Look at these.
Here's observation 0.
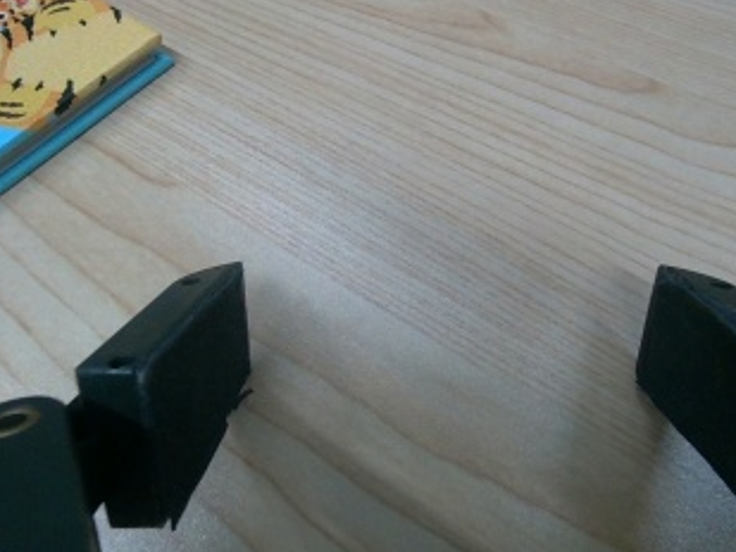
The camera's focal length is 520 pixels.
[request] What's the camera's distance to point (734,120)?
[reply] Its depth is about 126 millimetres.
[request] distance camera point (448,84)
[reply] I'd estimate 137 millimetres.
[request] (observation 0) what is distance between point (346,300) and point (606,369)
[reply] Roughly 54 millimetres.
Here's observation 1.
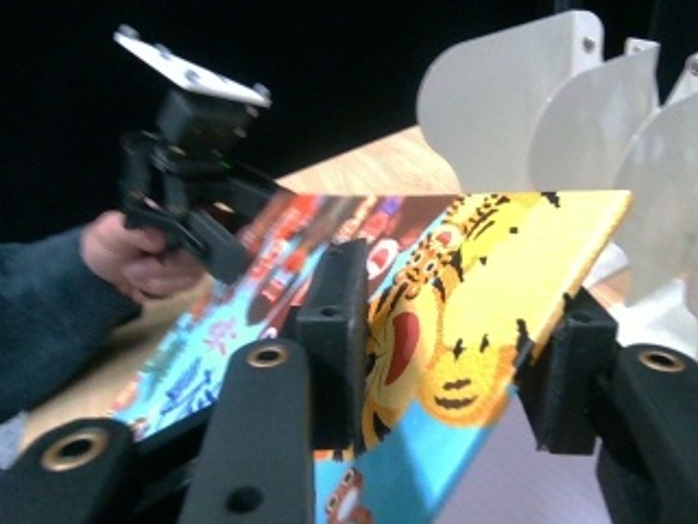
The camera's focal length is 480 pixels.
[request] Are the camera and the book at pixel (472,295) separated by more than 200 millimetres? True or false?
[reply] false
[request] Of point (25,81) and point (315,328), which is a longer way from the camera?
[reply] Point (25,81), I'd say.
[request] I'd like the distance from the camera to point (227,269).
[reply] 265 millimetres from the camera.
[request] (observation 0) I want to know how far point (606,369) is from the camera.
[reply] I'd say 99 millimetres.
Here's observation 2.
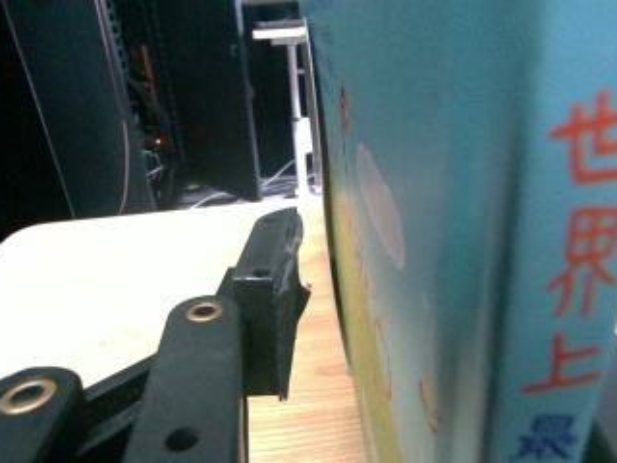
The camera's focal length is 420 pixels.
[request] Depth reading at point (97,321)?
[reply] The camera is 285 millimetres from point (97,321).
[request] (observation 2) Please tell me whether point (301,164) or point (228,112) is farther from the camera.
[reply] That would be point (301,164).
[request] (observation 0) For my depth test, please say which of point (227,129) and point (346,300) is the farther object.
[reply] Point (227,129) is the farther one.
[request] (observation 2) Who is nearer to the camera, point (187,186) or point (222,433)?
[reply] Point (222,433) is nearer the lens.
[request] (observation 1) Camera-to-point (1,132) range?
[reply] Close to 835 millimetres.
